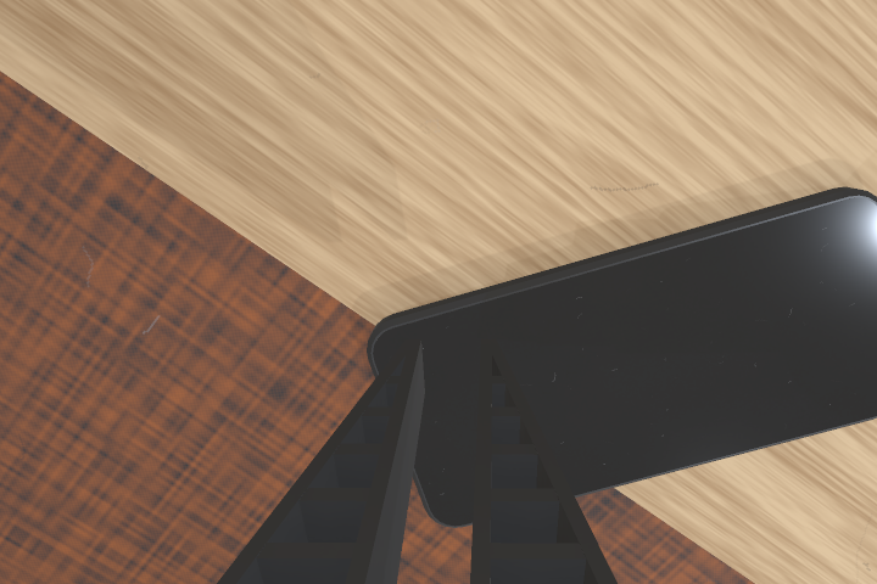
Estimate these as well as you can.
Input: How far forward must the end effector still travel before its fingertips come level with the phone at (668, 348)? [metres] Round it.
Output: around 0.02 metres
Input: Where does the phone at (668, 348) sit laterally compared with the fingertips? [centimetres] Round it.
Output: 6 centimetres right
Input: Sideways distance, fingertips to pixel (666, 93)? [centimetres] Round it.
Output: 5 centimetres right
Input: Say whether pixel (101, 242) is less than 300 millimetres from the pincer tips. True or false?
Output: true
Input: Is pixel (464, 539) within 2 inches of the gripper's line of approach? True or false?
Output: false
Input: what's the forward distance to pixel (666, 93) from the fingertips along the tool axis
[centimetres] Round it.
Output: around 5 centimetres
